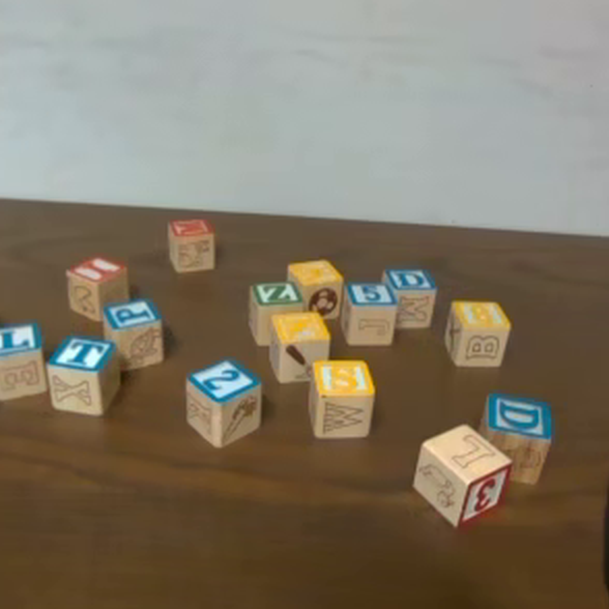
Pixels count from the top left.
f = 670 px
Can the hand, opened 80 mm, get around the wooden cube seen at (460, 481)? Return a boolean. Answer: True
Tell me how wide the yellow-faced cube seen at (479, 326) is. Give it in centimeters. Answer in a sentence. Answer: Width-wise, the yellow-faced cube seen at (479, 326) comes in at 4 cm.
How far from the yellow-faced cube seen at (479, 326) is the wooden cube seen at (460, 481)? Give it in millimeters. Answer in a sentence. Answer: The distance of the wooden cube seen at (460, 481) from the yellow-faced cube seen at (479, 326) is about 133 mm.
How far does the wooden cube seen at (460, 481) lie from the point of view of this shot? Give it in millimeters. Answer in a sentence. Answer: Looking through the camera, the wooden cube seen at (460, 481) is about 300 mm away.
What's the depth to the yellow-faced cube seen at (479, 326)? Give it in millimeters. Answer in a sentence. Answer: The yellow-faced cube seen at (479, 326) sits 405 mm from the camera.
